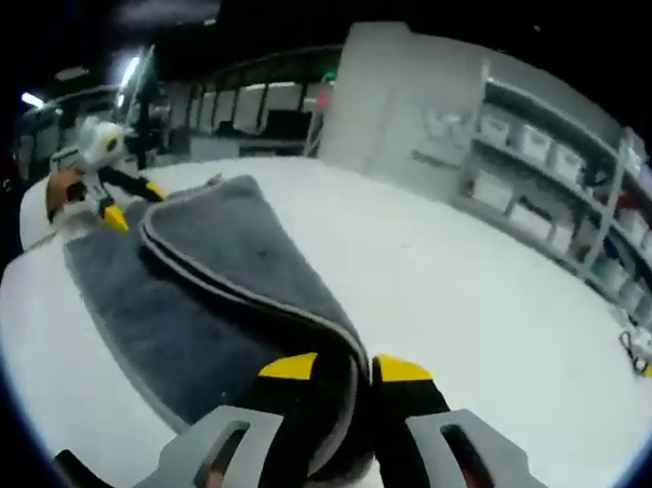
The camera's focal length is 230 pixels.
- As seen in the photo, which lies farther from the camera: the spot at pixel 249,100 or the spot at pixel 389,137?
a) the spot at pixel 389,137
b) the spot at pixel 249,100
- b)
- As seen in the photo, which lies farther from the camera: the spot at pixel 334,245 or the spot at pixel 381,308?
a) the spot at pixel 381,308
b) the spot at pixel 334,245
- b)
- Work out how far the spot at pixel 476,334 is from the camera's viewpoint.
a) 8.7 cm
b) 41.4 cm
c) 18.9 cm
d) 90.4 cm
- c)
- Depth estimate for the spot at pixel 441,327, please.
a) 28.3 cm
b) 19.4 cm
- b)
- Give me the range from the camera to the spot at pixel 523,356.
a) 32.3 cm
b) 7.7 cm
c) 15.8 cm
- c)
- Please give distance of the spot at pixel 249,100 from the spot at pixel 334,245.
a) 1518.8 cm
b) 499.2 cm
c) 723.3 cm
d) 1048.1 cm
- b)
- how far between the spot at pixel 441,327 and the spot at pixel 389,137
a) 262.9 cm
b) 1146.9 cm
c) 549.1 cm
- a)
